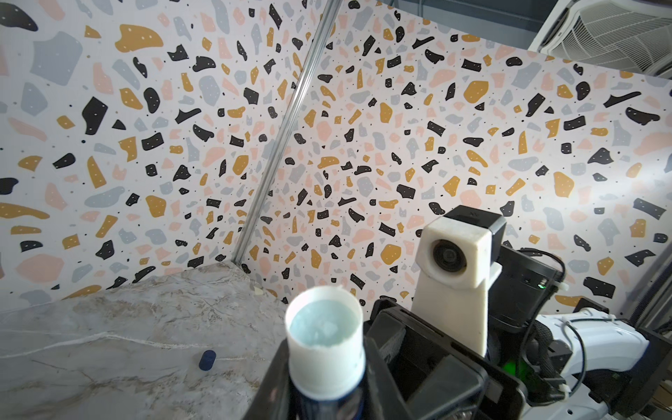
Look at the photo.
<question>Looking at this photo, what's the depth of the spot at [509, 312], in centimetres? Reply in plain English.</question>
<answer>In this image, the depth of the spot at [509, 312] is roughly 18.9cm.</answer>
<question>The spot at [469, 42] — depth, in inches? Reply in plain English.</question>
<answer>The distance from the camera to the spot at [469, 42] is 26.2in.</answer>
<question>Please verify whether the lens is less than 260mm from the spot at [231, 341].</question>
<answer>No</answer>
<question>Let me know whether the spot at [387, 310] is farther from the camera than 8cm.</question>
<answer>Yes</answer>
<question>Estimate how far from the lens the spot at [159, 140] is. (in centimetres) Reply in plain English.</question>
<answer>The spot at [159, 140] sits 50.4cm from the camera.</answer>
